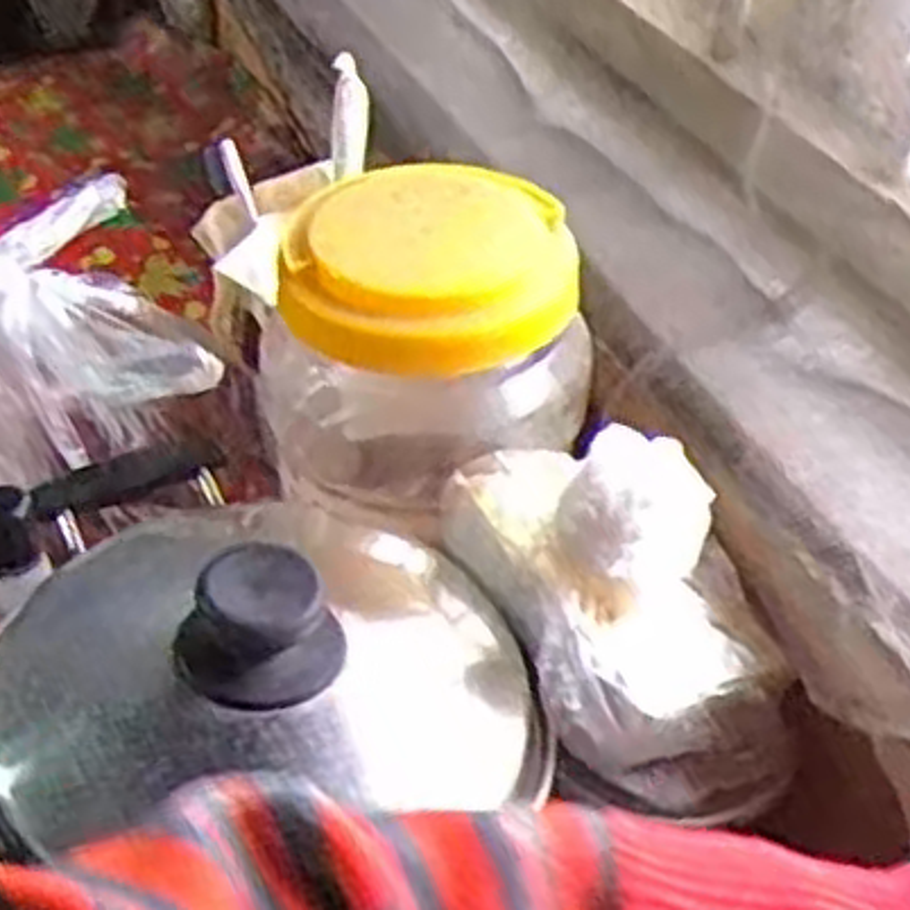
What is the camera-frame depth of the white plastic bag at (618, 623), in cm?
50.3
